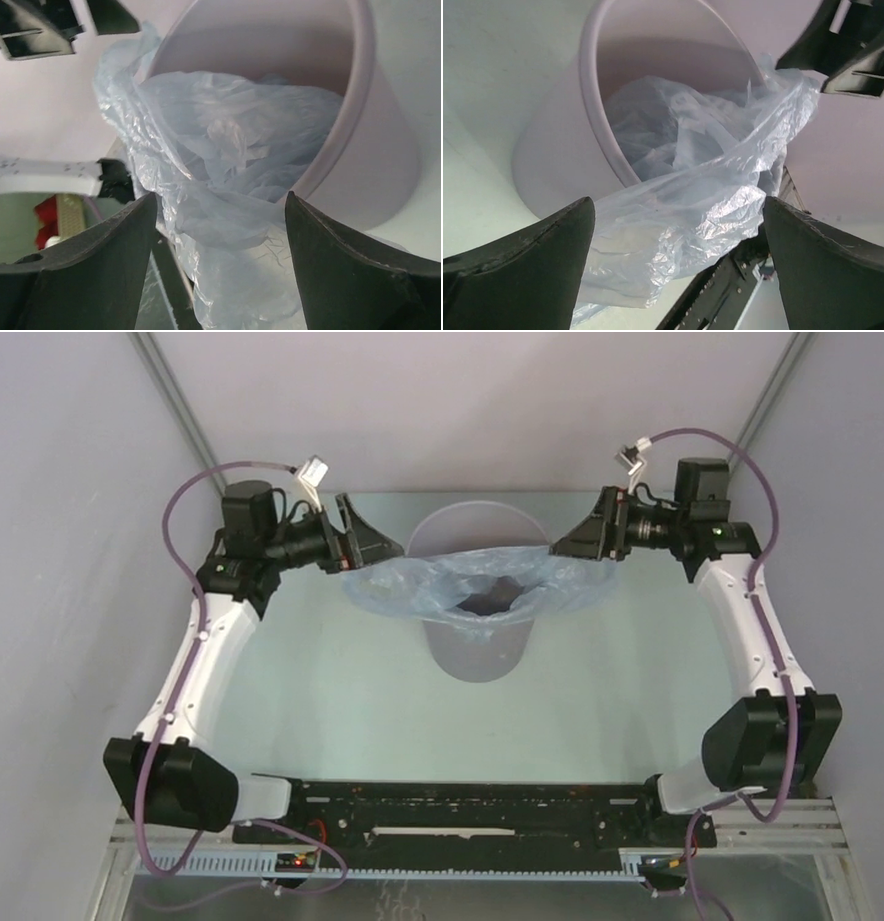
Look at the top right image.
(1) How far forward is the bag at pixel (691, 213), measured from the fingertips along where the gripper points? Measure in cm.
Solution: I'd say 2.2 cm.
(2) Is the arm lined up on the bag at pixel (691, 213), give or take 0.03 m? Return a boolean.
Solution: False
